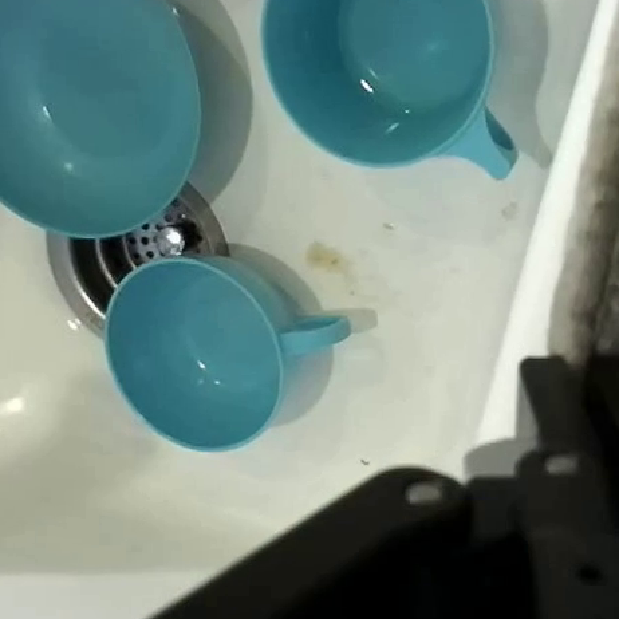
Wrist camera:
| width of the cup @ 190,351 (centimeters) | 9.8 |
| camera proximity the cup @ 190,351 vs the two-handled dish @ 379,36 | two-handled dish |
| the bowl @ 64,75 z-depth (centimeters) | 48.0 |
